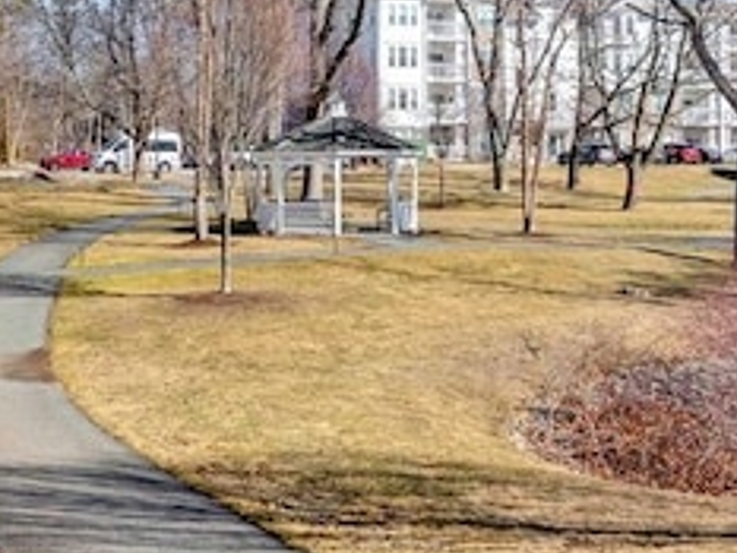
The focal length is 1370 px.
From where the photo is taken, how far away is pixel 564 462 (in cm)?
1338

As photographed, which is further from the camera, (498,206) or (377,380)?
(498,206)

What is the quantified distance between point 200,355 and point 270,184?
22117mm

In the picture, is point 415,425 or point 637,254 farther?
point 637,254

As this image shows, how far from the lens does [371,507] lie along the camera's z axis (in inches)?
383

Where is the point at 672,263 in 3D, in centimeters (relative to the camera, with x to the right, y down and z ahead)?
(640, -28, 2895)

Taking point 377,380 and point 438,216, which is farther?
point 438,216

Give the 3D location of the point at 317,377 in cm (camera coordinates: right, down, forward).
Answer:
(-57, 112, 1552)

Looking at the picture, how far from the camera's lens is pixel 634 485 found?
464 inches

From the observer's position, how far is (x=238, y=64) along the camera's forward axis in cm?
2488

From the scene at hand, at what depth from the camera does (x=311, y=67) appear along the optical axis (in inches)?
1667

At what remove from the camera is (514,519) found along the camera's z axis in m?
9.37

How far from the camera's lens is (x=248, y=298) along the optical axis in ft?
71.4

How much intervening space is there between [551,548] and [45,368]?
858cm

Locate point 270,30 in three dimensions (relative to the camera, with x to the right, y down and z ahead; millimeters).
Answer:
(-1840, -4630, 25408)

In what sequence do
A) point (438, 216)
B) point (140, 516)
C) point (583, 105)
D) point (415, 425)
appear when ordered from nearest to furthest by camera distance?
point (140, 516), point (415, 425), point (438, 216), point (583, 105)

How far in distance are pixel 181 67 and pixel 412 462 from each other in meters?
21.4

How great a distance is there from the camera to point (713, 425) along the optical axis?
13.6 meters

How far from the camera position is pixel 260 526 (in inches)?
360

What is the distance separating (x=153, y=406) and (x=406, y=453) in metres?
2.98

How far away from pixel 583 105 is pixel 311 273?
136ft

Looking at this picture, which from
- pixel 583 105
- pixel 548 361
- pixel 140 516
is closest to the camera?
pixel 140 516

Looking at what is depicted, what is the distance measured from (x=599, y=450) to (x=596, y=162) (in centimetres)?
6193
